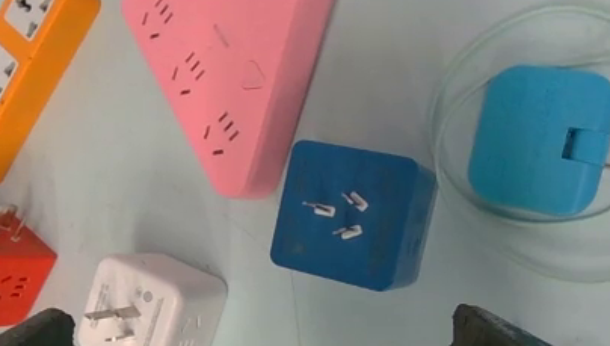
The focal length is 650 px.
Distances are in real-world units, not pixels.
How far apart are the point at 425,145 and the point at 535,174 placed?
0.060 metres

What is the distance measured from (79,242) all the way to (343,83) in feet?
0.683

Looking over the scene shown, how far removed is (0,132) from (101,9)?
10.9 centimetres

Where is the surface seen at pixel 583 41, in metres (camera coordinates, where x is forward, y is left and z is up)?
(0.320, -0.129, 0.060)

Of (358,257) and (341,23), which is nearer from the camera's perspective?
(358,257)

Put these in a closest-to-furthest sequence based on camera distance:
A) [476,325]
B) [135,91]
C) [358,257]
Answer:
[476,325], [358,257], [135,91]

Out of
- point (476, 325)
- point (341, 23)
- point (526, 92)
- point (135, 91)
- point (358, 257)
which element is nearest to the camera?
point (476, 325)

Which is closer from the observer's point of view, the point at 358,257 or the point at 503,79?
the point at 358,257

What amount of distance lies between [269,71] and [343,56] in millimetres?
50

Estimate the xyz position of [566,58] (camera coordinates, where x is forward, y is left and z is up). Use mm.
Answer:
(321, -123, 53)

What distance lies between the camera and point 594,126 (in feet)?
0.978

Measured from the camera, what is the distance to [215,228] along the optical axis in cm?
38.8

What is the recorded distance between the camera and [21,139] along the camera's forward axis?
0.459 m

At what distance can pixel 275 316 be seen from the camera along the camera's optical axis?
1.196ft

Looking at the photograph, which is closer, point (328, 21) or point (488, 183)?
point (488, 183)

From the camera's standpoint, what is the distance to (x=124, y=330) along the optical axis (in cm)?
33.3

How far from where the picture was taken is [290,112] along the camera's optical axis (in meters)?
0.357

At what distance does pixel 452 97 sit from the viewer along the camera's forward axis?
1.120ft

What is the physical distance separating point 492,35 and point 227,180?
154 mm

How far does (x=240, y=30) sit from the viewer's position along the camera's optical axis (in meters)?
0.349

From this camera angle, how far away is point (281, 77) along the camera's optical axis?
0.341 m

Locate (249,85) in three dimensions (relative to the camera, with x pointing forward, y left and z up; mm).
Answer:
(345, 30, 45)

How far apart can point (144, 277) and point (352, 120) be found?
0.460ft
